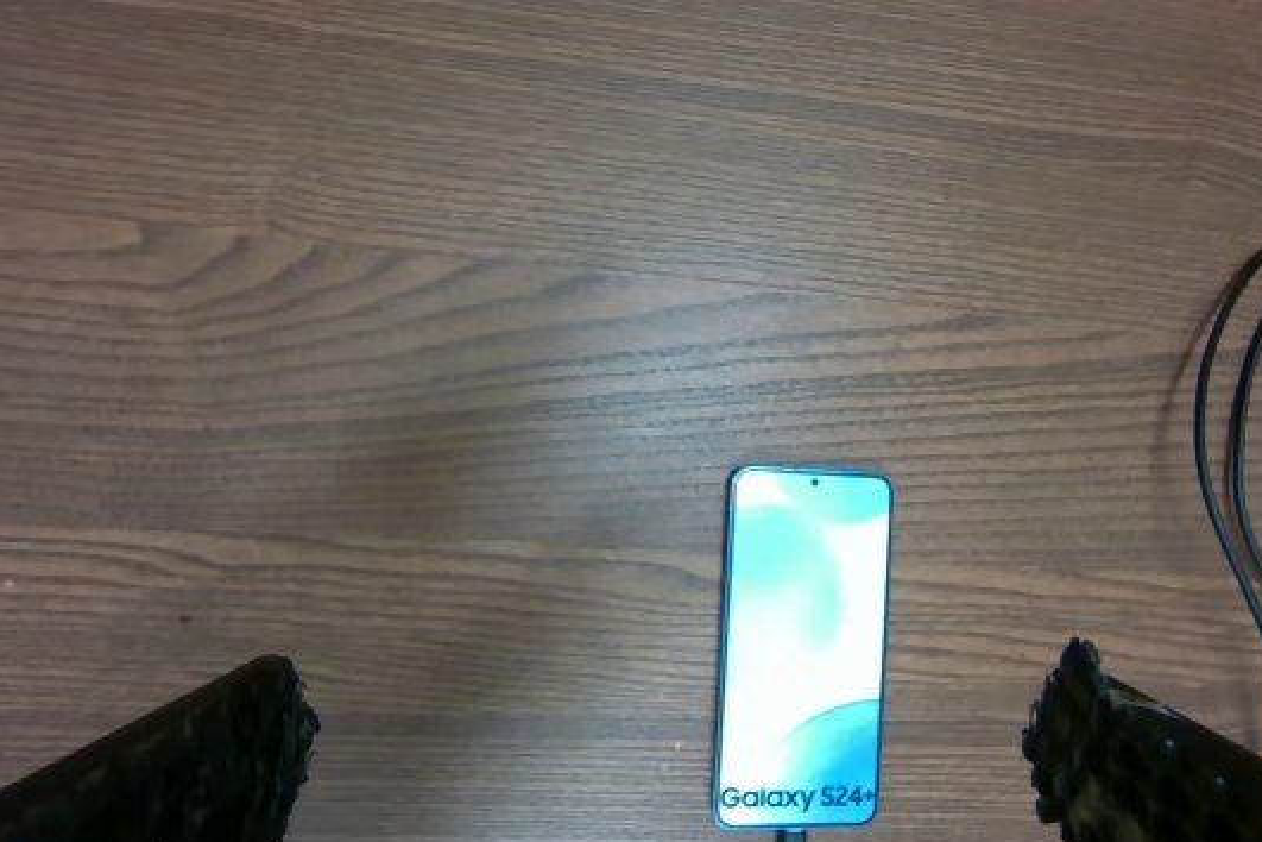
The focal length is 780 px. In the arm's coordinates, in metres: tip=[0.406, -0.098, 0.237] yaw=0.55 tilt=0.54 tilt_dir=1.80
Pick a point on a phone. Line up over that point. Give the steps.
Phone: at (811, 514)
Spot straight below the gripper: (574, 536)
Offset right in the image ≈ 0.104 m
Offset up in the image ≈ 0.009 m
Image right, in the arm's axes = (cos(yaw), sin(yaw)) = (cos(0.55), sin(0.55)) = (0.853, 0.523)
Image up, in the arm's axes = (-sin(yaw), cos(yaw)) = (-0.523, 0.853)
Move = offset right × image right + offset up × image up = 0.104 × (0.853, 0.523) + 0.009 × (-0.523, 0.853) = (0.084, 0.062) m
Target = tip + move = (0.406, -0.098) + (0.084, 0.062) = (0.490, -0.036) m
Distance to move = √(0.084² + 0.062²) = 0.104 m
Lined up before the move (within 0.02 m)? 0.104 ≥ 0.02, so no
